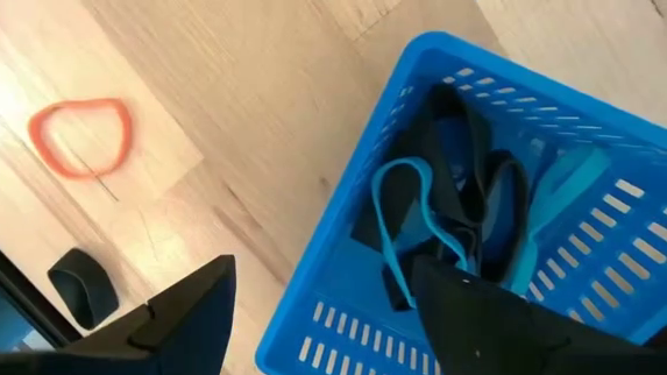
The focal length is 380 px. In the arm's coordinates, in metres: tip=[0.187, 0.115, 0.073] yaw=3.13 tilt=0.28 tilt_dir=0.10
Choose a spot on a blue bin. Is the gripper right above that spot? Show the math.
Blue bin: pixel (345, 348)
Where the gripper would land: (353, 209)
Offset right in the image: about 0.000 m
Offset up in the image: about -0.081 m
Image right, in the arm's axes = (cos(yaw), sin(yaw)) = (cos(3.13), sin(3.13)) = (-1.000, 0.012)
Image up, in the arm's axes = (-sin(yaw), cos(yaw)) = (-0.012, -1.000)
Move = offset right * image right + offset up * image up = 0.000 * (-1.000, 0.012) + (-0.081) * (-0.012, -1.000) = (0.001, 0.081) m
Goal = tip + move = (0.187, 0.115) + (0.001, 0.081) = (0.188, 0.196) m
Distance to move = sqrt(0.001^2 + 0.081^2) = 0.081 m
Lined up (within 0.02 m)? 0.081 >= 0.02, so no
